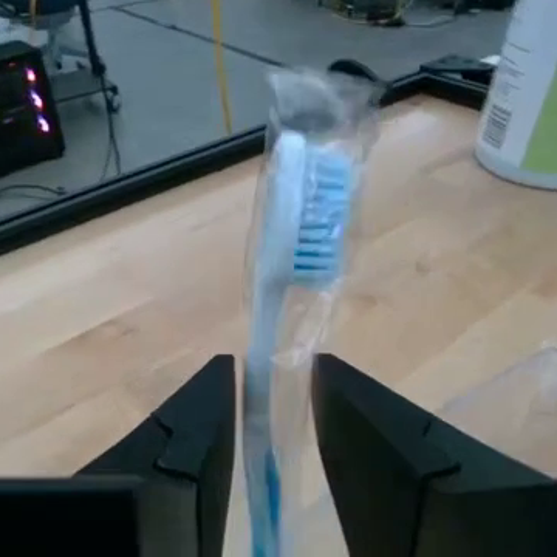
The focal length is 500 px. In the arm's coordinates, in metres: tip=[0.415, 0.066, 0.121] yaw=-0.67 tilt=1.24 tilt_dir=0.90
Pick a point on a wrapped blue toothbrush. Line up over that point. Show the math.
Wrapped blue toothbrush: at (285, 279)
Going straight down, the gripper lands at: (268, 389)
Offset right in the image ≈ 0.003 m
Offset up in the image ≈ 0.010 m
Image right, in the arm's axes = (cos(yaw), sin(yaw)) = (cos(-0.67), sin(-0.67)) = (0.784, -0.621)
Image up, in the arm's axes = (-sin(yaw), cos(yaw)) = (0.621, 0.784)
Move = offset right × image right + offset up × image up = 0.003 × (0.784, -0.621) + 0.010 × (0.621, 0.784) = (0.009, 0.006) m
Target = tip + move = (0.415, 0.066) + (0.009, 0.006) = (0.424, 0.072) m
Length of the move = √(0.009² + 0.006²) = 0.011 m
Lined up already (within 0.02 m)? 0.011 < 0.02, so yes
